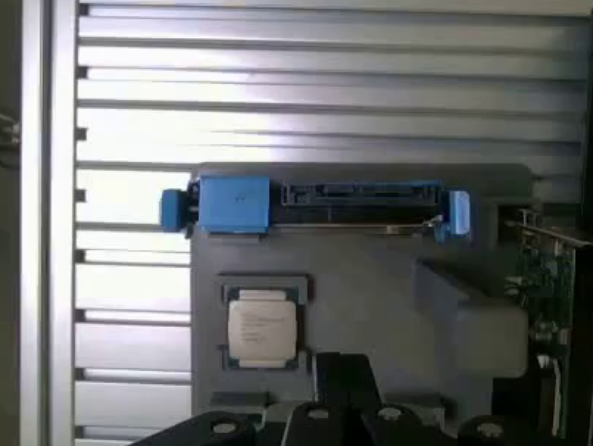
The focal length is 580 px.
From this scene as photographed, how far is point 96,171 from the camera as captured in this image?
37.7 centimetres

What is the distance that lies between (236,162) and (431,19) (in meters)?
0.16

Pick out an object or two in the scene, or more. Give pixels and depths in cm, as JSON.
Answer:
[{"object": "cpu", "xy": [264, 324], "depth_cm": 36.2}]

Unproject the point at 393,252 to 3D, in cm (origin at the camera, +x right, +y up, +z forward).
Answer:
(6.2, -1.9, 37.0)

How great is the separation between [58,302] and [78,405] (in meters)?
0.07

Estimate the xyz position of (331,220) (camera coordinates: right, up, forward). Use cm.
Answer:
(1.3, 0.1, 22.1)

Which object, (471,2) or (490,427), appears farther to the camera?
(471,2)

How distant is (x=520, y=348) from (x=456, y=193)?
0.240ft

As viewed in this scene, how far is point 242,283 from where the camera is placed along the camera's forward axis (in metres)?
0.36

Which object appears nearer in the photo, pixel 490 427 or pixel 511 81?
pixel 490 427

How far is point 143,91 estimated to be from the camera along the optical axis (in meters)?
0.37

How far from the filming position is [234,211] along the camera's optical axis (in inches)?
8.48

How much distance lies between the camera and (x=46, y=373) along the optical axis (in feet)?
1.28

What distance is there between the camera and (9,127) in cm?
114.4

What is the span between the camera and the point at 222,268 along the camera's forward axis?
37.2 centimetres

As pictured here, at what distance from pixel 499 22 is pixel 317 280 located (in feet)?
0.66

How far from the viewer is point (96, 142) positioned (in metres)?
0.38
